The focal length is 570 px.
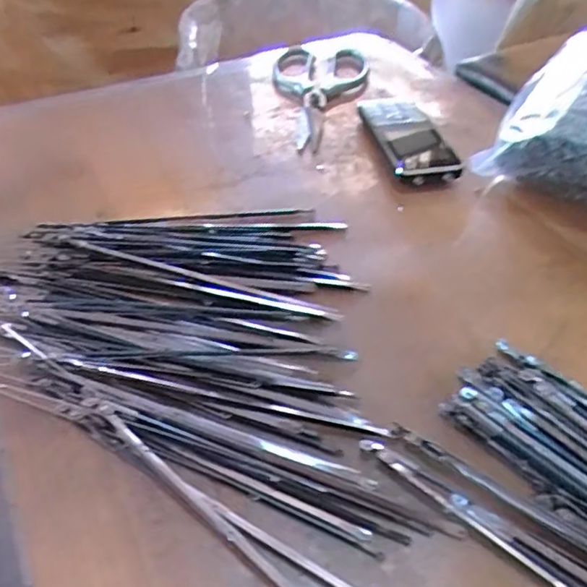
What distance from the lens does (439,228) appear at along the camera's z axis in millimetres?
405

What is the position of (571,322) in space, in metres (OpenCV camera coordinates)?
(0.164, 0.017, 0.334)

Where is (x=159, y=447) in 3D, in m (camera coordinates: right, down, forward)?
(-0.063, 0.073, 0.269)

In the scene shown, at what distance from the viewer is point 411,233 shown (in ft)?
1.31

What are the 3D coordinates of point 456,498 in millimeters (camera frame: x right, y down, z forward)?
(72, 90, 250)

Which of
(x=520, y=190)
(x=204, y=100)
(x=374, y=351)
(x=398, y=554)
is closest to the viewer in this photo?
(x=398, y=554)

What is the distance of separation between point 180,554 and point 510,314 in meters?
0.23

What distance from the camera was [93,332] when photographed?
31.7 cm

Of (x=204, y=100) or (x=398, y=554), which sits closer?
(x=398, y=554)

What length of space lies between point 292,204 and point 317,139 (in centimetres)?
10.4

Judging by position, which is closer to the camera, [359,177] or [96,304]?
[96,304]

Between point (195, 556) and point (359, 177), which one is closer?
point (195, 556)

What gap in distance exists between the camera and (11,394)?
29.6cm

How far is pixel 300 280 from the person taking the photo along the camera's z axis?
1.169 feet

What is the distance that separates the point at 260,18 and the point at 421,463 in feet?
2.83

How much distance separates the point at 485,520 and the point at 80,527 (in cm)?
17.5

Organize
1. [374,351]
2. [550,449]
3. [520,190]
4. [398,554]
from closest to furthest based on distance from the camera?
[398,554], [550,449], [374,351], [520,190]

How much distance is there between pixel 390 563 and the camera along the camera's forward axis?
0.23 m

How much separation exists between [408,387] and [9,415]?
0.21 meters

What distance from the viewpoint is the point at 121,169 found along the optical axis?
0.46 meters

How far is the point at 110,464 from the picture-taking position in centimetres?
26.9

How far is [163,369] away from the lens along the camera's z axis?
0.980 feet

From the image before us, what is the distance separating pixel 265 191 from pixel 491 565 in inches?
11.46
